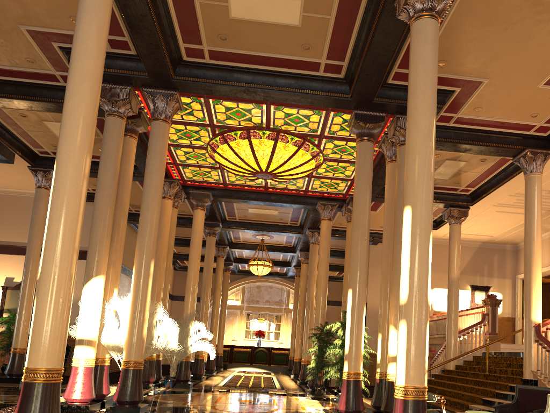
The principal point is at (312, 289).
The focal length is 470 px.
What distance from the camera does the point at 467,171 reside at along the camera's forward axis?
1245 cm

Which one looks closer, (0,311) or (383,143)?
(383,143)

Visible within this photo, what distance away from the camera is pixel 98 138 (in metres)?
11.6

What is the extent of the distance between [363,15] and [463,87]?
2.68 m

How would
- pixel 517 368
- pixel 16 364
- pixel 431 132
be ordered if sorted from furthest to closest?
pixel 16 364 → pixel 517 368 → pixel 431 132

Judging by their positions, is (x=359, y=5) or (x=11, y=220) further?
(x=11, y=220)

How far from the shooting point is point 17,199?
1641 cm

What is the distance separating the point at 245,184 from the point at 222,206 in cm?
267

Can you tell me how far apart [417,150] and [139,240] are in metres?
5.27

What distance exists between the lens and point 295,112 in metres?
9.80

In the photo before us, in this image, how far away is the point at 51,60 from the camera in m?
8.46

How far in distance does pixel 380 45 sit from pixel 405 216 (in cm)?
331

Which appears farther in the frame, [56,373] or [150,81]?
[150,81]

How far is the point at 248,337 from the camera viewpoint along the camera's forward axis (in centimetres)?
2998

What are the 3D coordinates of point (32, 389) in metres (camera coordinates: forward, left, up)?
(4.69, 2.79, -1.00)

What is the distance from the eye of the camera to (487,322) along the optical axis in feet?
47.0

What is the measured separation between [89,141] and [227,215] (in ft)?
41.5

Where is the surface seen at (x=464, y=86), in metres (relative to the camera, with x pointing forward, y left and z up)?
(8.59, -2.75, 3.73)

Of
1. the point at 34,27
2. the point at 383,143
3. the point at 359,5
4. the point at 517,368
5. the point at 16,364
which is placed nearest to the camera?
the point at 359,5

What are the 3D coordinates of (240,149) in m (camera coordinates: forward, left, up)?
(10.93, 1.71, 3.29)

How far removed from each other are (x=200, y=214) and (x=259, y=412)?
24.0 feet

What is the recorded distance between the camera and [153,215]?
8.48 metres

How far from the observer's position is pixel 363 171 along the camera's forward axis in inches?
354
